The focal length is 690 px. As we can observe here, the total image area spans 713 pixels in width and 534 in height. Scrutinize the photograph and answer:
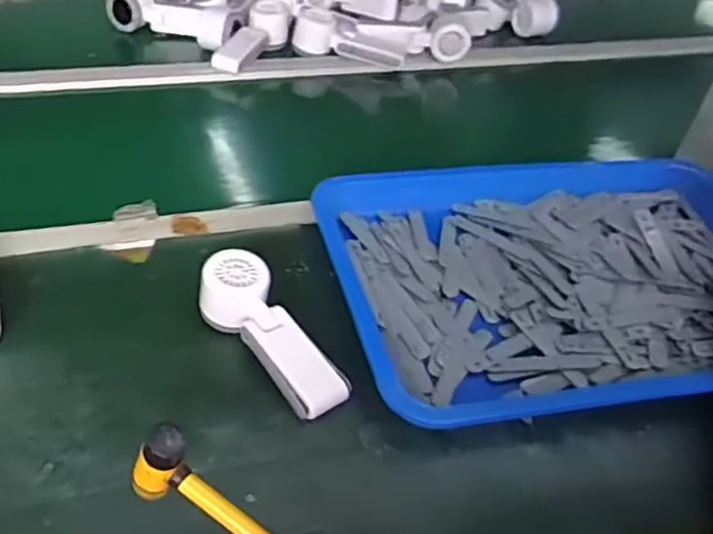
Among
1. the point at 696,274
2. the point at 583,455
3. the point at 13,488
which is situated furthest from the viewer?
the point at 696,274

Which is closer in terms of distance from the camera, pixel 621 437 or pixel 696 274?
pixel 621 437

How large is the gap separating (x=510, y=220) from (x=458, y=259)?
100mm

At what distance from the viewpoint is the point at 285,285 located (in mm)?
657

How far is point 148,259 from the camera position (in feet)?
2.166

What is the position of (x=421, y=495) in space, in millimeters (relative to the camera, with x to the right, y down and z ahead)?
(48, 171, 507)

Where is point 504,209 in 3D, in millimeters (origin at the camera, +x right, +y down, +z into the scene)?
(160, -61, 793)

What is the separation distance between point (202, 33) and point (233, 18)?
0.049 metres

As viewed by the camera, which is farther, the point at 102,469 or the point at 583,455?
the point at 583,455

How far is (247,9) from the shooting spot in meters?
1.057

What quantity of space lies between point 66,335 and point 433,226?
1.289 feet

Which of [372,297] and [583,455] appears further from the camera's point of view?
[372,297]

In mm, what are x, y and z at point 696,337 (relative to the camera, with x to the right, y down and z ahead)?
(305, 67, 661)

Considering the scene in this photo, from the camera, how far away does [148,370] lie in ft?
1.803

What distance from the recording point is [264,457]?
518 mm

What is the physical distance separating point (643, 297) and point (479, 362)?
0.191 m

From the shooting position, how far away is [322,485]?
50.6cm

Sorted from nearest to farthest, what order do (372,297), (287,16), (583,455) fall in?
(583,455) < (372,297) < (287,16)

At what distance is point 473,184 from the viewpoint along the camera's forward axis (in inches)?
32.57

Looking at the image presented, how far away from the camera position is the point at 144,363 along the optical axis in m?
0.554

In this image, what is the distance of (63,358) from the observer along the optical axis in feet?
1.808

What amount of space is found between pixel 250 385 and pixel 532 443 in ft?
0.771
